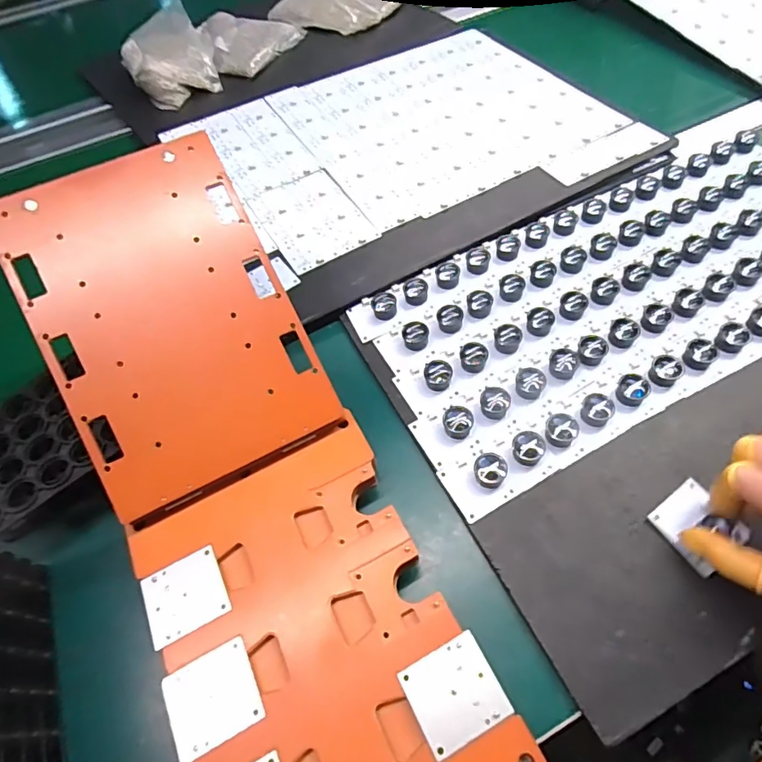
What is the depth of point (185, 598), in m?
0.301
